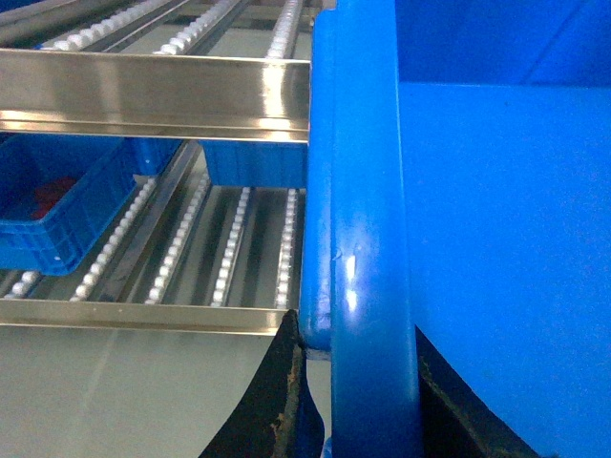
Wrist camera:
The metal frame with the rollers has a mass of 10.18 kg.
From this vantage point, how far off is point 56,31?
roughly 24.0 inches
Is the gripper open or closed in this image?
The gripper appears to be closed, with its dark fingers pinching the edge of a blue object.
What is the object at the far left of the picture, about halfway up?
It is a blue bin with something reddish-brown inside it.
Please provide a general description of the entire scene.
Dark gripper fingers at the bottom of the view hold the edge of a large, smooth blue object that fills much of the right side. Behind it stands a metal frame with rows of pale rollers. A blue bin is visible on the left, above a plain grey floor.
Of the smaller blue box at 57,209 and point 449,402, which lies nearer to the camera?
point 449,402
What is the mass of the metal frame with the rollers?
10.18 kg
